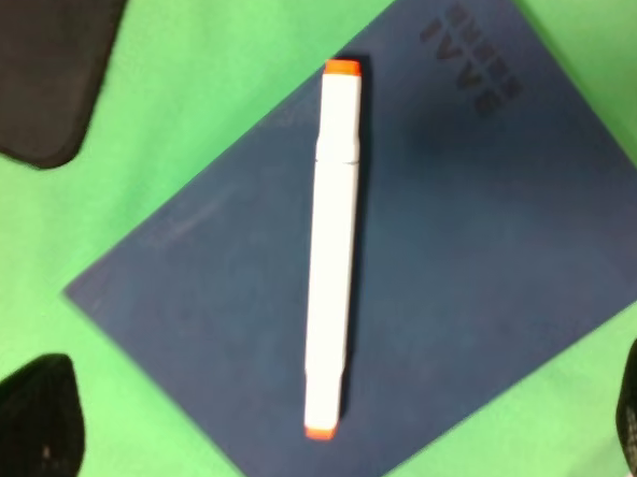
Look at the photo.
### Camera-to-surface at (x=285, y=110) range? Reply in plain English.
26.2 centimeters.

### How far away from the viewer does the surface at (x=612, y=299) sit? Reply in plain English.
27.5 centimeters.

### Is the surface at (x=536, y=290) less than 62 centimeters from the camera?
Yes

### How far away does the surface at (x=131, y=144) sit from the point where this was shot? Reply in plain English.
I'd estimate 28.5 centimeters.

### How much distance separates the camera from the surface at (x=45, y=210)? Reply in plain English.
Estimated at 29.4 centimeters.

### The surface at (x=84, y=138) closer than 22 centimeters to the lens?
No

